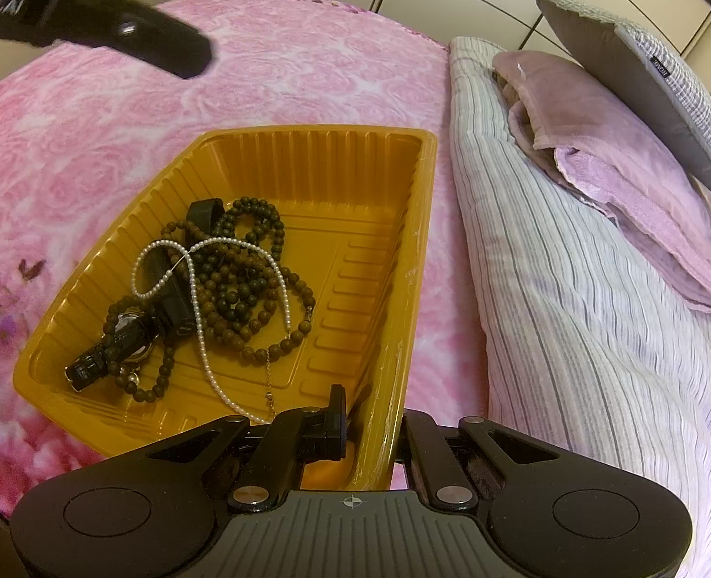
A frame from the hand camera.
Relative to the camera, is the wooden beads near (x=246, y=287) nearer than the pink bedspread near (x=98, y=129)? yes
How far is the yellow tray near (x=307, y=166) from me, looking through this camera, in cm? about 25.2 centimetres
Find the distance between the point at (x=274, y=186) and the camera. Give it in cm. about 26.6 centimetres
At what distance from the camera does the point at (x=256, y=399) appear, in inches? about 6.6 inches
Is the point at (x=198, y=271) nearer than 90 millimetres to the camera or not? no
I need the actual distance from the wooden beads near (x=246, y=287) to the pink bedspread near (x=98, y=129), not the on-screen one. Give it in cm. about 31.1 centimetres
